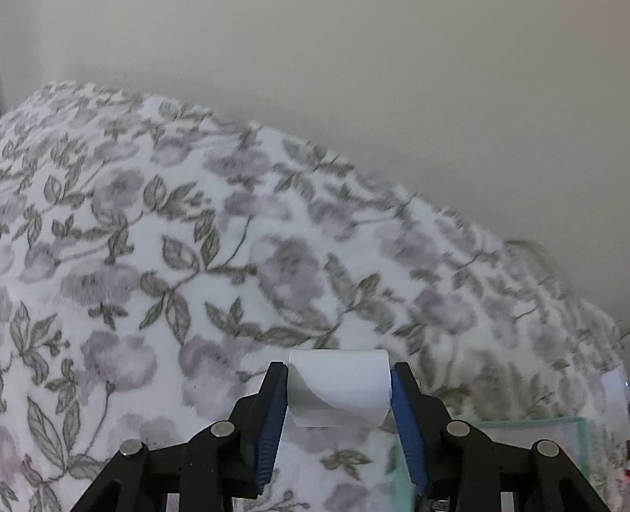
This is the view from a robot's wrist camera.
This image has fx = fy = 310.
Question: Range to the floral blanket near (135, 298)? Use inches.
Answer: 8.6 inches

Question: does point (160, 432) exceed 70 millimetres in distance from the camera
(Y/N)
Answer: Y

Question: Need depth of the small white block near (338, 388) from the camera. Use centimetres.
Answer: 10.0 centimetres

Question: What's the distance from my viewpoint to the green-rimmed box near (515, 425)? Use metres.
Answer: 0.200 metres

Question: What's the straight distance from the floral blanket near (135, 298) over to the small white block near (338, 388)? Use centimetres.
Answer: 19.4 centimetres

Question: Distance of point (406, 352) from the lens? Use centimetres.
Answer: 24.6 centimetres

